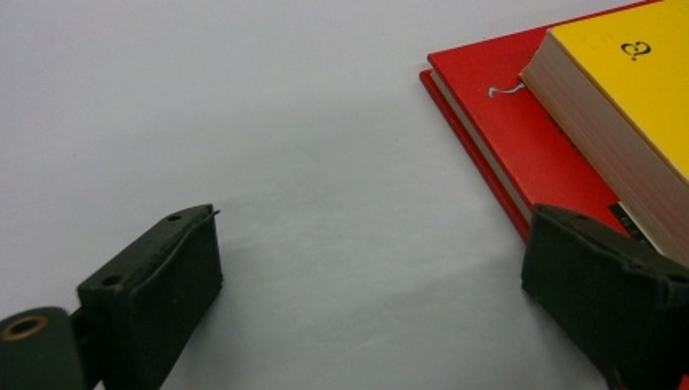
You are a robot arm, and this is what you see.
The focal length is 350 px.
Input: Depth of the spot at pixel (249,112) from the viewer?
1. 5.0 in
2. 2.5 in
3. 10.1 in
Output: 1
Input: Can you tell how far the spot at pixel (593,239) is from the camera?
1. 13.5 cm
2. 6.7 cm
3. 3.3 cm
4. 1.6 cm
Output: 2
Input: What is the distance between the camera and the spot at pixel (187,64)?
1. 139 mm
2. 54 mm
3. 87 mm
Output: 1
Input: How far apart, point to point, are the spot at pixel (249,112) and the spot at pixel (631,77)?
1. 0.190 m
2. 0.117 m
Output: 2
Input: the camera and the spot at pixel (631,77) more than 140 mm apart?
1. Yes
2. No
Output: 2
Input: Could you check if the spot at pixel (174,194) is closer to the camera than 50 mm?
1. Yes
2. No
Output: 2
